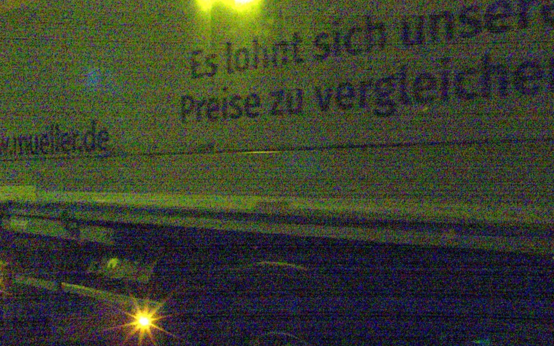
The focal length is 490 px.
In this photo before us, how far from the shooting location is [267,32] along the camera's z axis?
2086 mm

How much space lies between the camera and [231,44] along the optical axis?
2102 millimetres

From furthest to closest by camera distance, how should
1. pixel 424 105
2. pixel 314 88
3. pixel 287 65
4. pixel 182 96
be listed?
pixel 182 96 → pixel 287 65 → pixel 314 88 → pixel 424 105

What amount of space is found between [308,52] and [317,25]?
0.11m

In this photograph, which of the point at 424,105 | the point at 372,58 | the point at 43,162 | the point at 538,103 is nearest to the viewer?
the point at 538,103

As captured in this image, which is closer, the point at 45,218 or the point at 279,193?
the point at 279,193

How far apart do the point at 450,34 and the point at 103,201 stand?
6.31ft

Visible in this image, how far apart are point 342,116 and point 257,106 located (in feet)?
1.33

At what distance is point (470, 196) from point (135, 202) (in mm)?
1659

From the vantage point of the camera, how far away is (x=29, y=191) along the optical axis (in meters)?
3.26

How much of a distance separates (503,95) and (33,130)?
282 cm

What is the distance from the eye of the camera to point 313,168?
1.96 metres

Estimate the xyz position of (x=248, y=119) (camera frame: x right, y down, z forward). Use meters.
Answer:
(-0.11, -0.22, 2.07)

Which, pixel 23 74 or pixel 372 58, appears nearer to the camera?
pixel 372 58

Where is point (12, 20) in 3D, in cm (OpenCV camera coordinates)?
(-169, -95, 336)

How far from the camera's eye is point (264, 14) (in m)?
2.08

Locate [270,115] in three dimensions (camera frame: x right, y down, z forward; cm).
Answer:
(-2, -22, 194)

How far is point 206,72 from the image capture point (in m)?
2.18

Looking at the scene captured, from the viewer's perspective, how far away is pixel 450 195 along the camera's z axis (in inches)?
59.2

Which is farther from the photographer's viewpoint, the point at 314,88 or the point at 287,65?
the point at 287,65

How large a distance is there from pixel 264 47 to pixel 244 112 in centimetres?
27

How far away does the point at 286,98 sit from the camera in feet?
6.64

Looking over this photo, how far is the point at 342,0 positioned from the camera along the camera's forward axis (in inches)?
69.4
